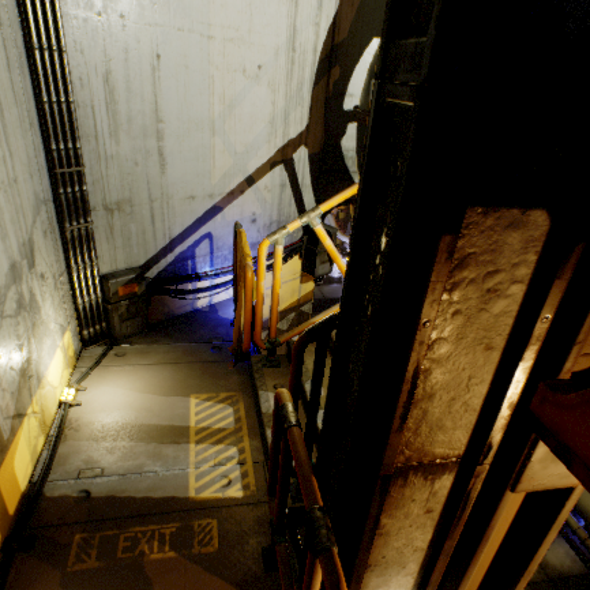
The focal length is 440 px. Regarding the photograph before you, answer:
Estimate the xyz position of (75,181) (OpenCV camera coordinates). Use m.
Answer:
(-2.17, -1.10, 4.40)

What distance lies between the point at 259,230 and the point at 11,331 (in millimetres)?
3909

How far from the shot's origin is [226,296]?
21.6 ft

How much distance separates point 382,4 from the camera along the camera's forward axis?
6287 millimetres

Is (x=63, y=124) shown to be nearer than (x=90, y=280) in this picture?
Yes

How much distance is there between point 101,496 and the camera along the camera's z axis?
3.32 metres

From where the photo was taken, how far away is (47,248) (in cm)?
410

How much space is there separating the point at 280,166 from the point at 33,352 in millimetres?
4143

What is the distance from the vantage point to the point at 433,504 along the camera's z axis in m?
2.15

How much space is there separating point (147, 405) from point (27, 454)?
1.12 m

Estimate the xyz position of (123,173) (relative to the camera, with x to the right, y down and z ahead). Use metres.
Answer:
(-1.85, -1.29, 4.80)

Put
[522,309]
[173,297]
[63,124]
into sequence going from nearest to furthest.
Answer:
[522,309], [63,124], [173,297]

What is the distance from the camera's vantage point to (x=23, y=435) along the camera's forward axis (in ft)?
11.0

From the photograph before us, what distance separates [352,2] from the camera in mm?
6204

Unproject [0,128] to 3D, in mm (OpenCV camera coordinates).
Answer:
(-2130, -1190, 3248)

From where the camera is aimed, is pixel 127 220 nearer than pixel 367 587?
No

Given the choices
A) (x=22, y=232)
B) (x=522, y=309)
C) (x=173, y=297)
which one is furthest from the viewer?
(x=173, y=297)

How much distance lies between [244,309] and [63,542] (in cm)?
247

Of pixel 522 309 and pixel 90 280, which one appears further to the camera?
pixel 90 280

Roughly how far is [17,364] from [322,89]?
537 centimetres

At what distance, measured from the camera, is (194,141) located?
5.29 metres

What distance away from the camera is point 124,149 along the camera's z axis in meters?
4.72

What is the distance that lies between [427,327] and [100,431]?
3.49m
